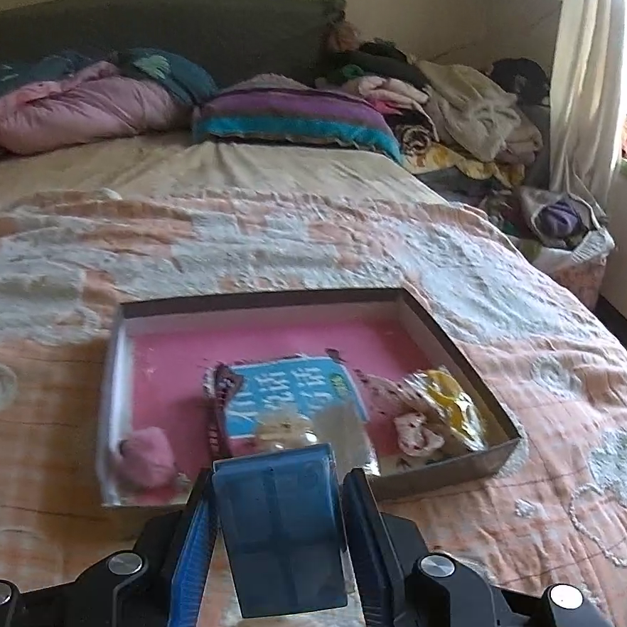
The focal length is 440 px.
Input: Given a maximum jaw aperture of 17 mm, is the small blue box at x=277, y=503 too wide to be grasped between the jaws?
a) No
b) Yes
Output: b)
Input: As seen in the frame, should the small blue box at x=277, y=503 be carried up or down to reach the shallow box at x=163, y=352?
a) down
b) up
Output: b)
Input: Which horizontal direction does the small blue box at x=277, y=503 take toward the shallow box at x=163, y=352 in this image, right or left?
a) right
b) left
Output: b)
Input: Along the camera's depth axis, is the small blue box at x=277, y=503 farther or closer than the shallow box at x=163, y=352?
a) closer
b) farther
Output: a)
